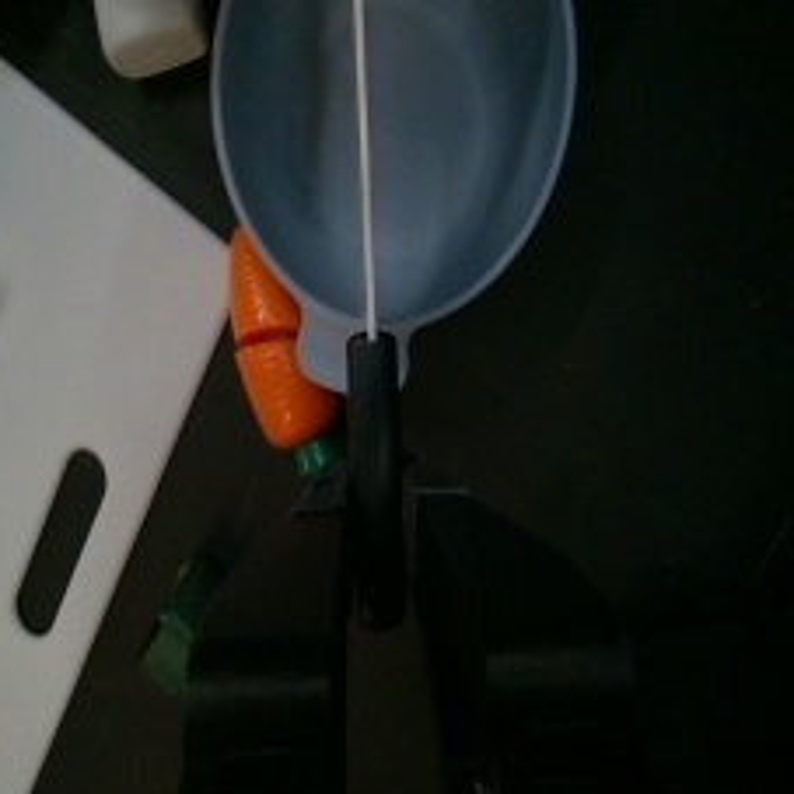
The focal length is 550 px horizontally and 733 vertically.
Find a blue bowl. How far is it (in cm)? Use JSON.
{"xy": [459, 131], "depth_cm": 22.4}
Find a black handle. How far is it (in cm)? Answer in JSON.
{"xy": [365, 466], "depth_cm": 12.0}
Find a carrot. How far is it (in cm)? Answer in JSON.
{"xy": [274, 369], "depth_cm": 22.1}
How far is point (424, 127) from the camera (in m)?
0.225
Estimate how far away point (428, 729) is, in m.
0.257
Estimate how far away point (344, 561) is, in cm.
10.1
